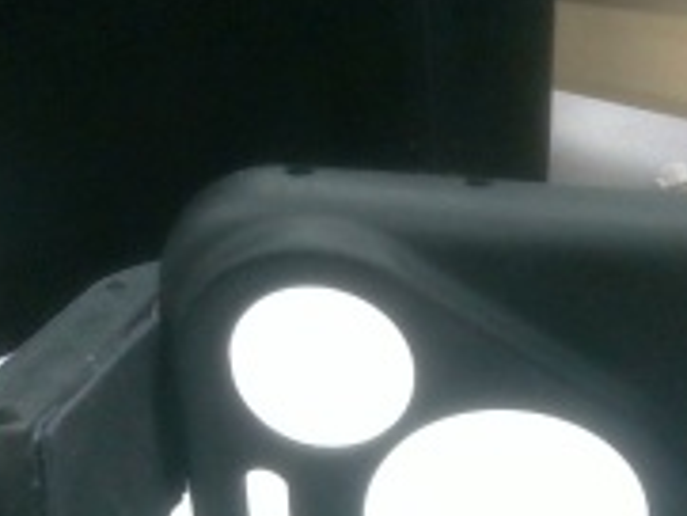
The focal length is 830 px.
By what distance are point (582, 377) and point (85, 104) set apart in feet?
4.225

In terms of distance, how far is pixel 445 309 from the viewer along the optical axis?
0.079 m

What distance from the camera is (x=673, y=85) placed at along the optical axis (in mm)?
1719

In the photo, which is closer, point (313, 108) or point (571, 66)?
point (313, 108)

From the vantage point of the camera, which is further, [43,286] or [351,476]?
[43,286]

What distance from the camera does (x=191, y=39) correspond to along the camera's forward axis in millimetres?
1359

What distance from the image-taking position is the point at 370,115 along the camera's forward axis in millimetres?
1606

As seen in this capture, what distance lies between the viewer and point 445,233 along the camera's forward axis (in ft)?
0.259

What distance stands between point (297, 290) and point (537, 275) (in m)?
0.023

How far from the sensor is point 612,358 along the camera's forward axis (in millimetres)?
78

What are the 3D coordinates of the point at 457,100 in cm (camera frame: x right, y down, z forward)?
(22.3, -30.4, 157.5)

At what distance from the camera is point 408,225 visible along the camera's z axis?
80 millimetres

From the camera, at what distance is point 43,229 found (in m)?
1.283

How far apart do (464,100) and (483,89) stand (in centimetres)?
5.3

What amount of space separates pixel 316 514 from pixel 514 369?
26mm

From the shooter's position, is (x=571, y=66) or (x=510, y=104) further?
(x=571, y=66)

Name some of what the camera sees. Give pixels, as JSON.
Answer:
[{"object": "black phone case", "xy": [563, 453]}]

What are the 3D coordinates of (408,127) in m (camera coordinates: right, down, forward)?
(0.130, -0.256, 1.609)
